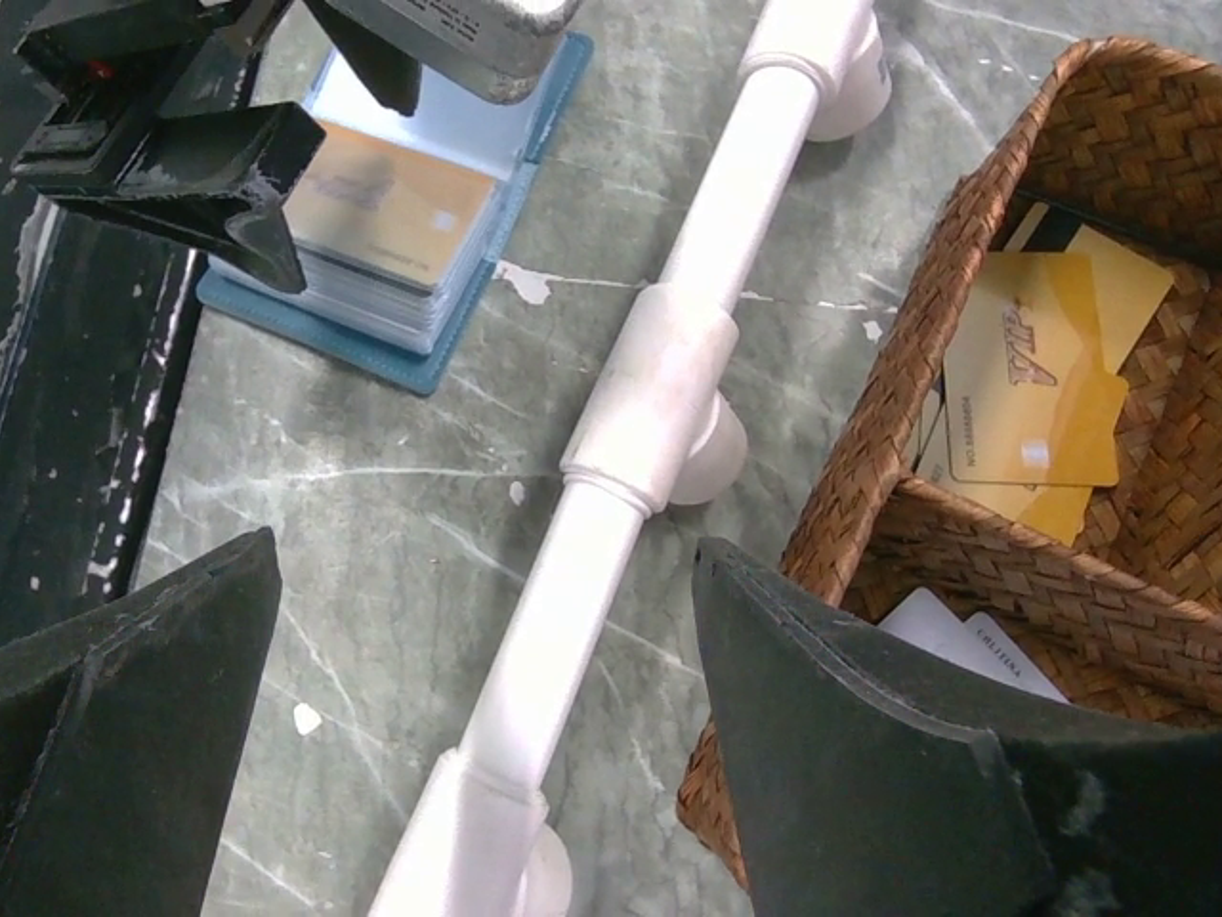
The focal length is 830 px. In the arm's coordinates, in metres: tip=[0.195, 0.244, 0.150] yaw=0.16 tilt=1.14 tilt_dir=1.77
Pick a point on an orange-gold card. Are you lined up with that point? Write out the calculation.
Orange-gold card: pixel (1033, 386)
Where the gripper would land, going straight down: (516, 604)
Gap right in the picture: about 0.176 m
Gap up in the picture: about 0.077 m
Picture right, in the arm's axes = (cos(yaw), sin(yaw)) = (cos(0.16), sin(0.16)) = (0.987, 0.159)
Picture up, in the arm's axes = (-sin(yaw), cos(yaw)) = (-0.159, 0.987)
Move = gap right * picture right + gap up * picture up = 0.176 * (0.987, 0.159) + 0.077 * (-0.159, 0.987) = (0.161, 0.104) m
Target = tip + move = (0.195, 0.244) + (0.161, 0.104) = (0.356, 0.348) m
Length of the move = sqrt(0.161^2 + 0.104^2) = 0.192 m
Lined up (within 0.02 m)? 0.192 >= 0.02, so no
